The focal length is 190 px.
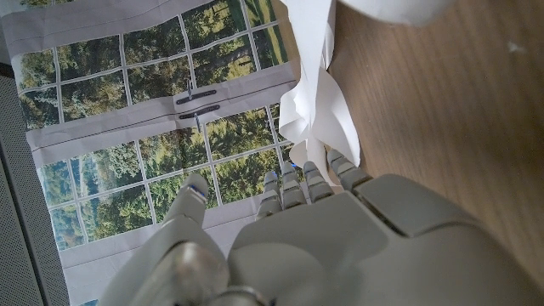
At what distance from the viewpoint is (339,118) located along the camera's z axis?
0.919 ft

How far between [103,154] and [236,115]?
40.2cm

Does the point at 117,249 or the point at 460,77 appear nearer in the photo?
the point at 460,77

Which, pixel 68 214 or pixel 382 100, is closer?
pixel 382 100

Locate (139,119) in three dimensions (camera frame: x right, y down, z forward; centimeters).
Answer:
(-38.1, -10.5, 56.3)

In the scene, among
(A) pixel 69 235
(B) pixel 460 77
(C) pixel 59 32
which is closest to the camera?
(B) pixel 460 77

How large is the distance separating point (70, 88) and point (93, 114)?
4.25 inches

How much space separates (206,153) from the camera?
1.831 ft

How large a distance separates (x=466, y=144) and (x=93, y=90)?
2.674 feet

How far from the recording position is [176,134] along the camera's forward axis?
56.1 cm

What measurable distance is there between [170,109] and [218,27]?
0.276 metres

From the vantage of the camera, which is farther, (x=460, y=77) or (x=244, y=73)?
(x=244, y=73)

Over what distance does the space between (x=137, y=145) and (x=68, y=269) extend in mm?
376

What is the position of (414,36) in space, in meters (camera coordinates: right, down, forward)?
(0.091, -0.069, 0.118)

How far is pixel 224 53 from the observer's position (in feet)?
1.918

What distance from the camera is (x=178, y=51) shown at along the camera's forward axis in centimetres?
59.8

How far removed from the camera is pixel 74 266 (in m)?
0.543

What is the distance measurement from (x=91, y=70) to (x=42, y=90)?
148mm

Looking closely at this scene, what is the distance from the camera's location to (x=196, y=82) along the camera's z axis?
0.581 m

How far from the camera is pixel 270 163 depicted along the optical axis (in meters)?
0.558

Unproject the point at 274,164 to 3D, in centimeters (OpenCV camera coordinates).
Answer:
(1.8, 1.8, 55.8)

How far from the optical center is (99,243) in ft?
1.789

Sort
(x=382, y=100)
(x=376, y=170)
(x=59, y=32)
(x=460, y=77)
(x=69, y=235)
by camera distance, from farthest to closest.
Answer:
(x=59, y=32) → (x=69, y=235) → (x=376, y=170) → (x=382, y=100) → (x=460, y=77)
